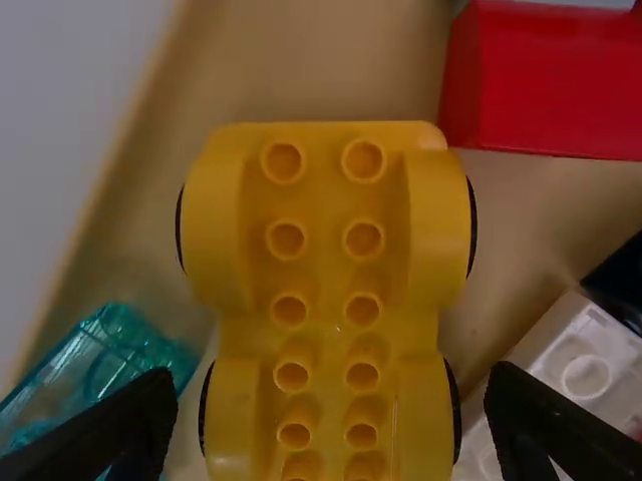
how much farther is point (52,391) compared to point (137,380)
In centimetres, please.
3
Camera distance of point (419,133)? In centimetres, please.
8
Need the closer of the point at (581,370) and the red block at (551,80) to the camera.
red block
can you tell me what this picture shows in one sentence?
a close-up of a yellow studded toy block between two dark gripper fingers, with red, white, black and clear teal pieces around it on a tan surface.
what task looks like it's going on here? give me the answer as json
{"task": "lining up a gripper to pick up a toy block"}
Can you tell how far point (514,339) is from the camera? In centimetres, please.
12
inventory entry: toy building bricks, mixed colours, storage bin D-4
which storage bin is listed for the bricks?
they're listed under bin D-4.
